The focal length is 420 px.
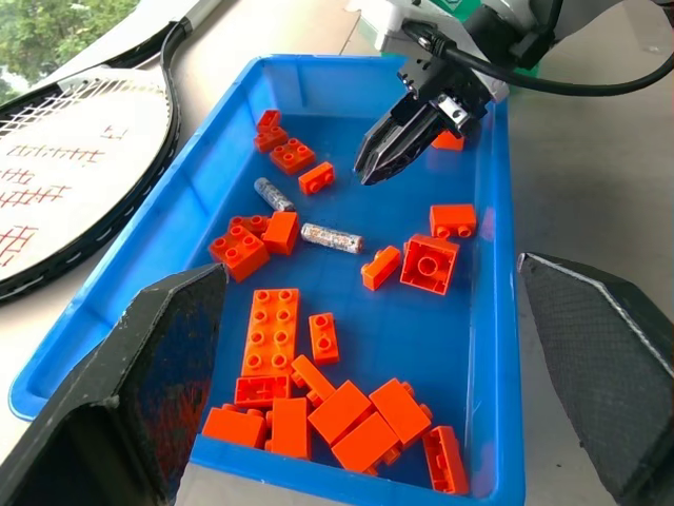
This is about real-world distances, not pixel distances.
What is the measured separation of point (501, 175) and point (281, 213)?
0.154m

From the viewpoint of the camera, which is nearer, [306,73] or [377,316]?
[377,316]

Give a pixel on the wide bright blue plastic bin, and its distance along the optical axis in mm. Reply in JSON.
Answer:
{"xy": [496, 317], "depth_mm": 190}

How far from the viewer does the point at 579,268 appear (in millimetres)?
80

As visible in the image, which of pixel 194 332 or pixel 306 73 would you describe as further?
pixel 306 73

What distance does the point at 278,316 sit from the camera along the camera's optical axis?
256mm

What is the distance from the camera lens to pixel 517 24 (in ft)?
0.839

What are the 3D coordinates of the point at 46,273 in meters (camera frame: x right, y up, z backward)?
(-0.225, -0.014, -0.312)

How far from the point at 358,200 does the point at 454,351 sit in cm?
14.2

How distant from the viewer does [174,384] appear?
2.75 inches

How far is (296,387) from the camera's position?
0.773 feet

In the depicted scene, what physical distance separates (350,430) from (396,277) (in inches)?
4.21

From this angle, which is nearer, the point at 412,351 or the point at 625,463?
the point at 625,463

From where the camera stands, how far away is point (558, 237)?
0.294 metres

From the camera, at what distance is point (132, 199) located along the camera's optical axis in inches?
13.42

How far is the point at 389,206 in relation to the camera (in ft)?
1.057

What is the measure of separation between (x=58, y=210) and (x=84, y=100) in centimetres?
20.4

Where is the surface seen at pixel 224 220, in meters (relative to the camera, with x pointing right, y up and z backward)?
(-0.092, 0.028, -0.329)
